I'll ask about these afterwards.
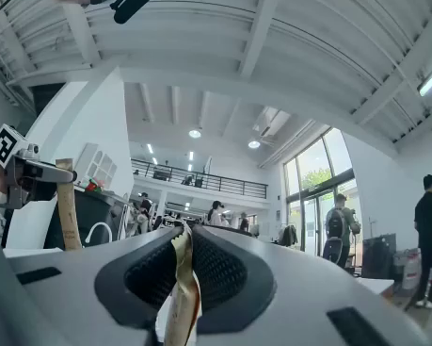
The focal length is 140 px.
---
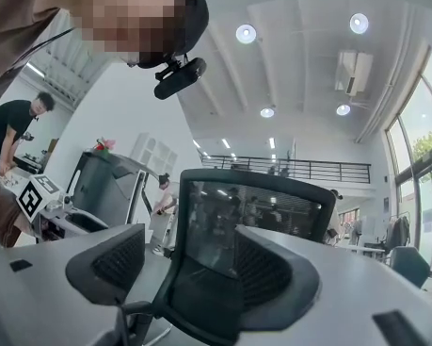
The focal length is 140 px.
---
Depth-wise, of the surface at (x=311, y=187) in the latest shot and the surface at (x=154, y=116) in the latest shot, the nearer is the surface at (x=311, y=187) in the latest shot.
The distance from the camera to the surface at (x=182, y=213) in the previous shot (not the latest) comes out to 23.0 feet.
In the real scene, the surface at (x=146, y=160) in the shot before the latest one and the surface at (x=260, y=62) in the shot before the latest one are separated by 22.3 feet, point to point.
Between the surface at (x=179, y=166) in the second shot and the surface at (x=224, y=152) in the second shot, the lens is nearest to the surface at (x=179, y=166) in the second shot.
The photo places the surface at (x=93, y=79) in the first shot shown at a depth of 3.1 feet.
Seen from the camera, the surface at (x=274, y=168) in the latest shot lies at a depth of 20.5 feet.
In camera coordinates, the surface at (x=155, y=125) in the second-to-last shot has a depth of 22.4 feet.
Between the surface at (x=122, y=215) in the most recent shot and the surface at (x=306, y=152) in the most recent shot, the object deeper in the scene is the surface at (x=306, y=152) in the most recent shot.
